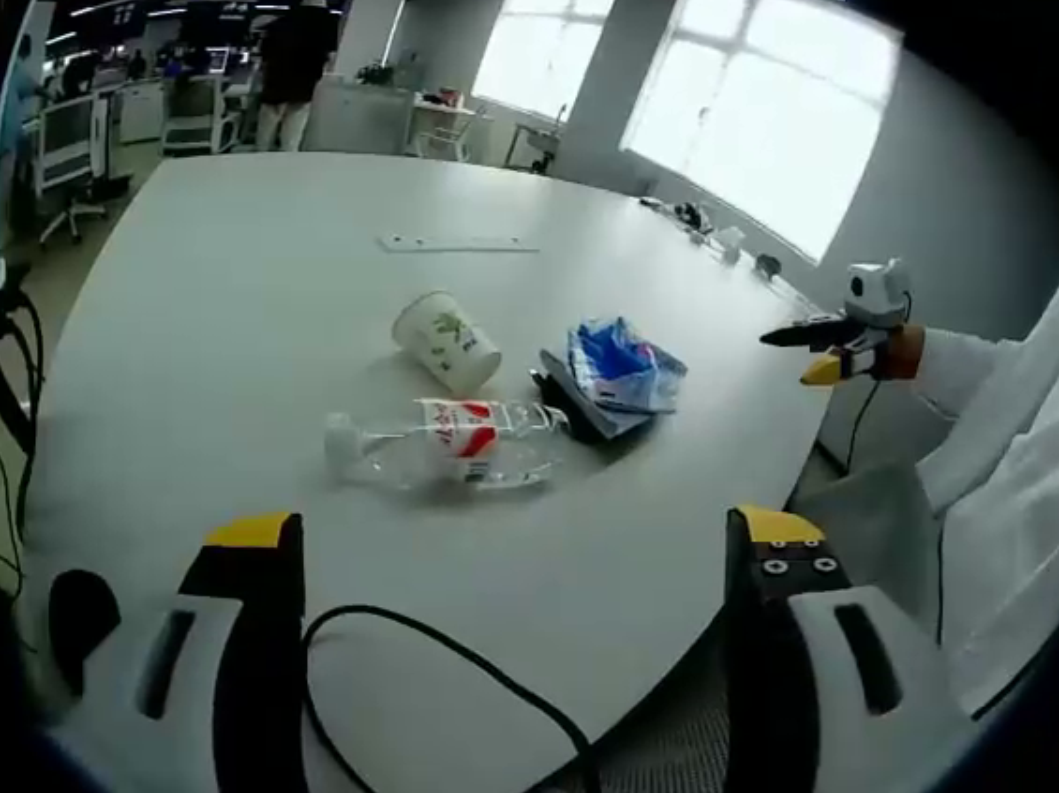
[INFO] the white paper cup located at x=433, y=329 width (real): 5.8 centimetres
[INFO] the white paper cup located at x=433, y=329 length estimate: 9.6 centimetres
